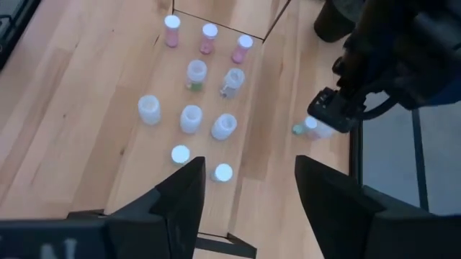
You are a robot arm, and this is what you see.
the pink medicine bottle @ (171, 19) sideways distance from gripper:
10.9 centimetres to the left
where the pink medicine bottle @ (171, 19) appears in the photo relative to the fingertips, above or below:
above
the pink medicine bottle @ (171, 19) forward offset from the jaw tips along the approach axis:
34.8 centimetres
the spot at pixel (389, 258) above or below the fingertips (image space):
below
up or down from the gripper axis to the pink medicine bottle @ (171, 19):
up
